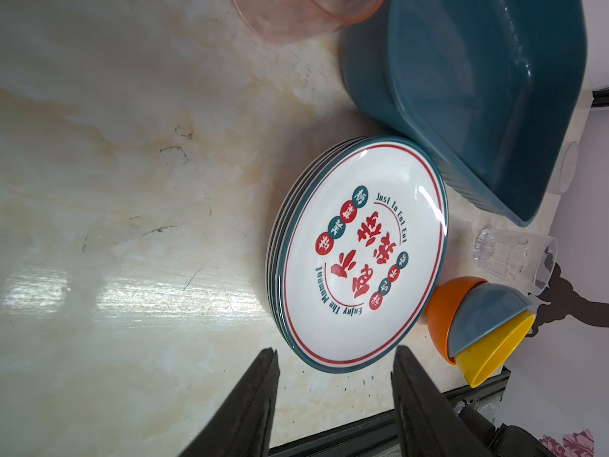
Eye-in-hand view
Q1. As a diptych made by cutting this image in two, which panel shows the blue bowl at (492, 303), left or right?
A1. right

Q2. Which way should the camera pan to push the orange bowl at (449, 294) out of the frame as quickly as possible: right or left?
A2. left

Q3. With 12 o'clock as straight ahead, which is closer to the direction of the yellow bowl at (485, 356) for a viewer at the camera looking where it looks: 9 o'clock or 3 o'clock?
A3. 3 o'clock

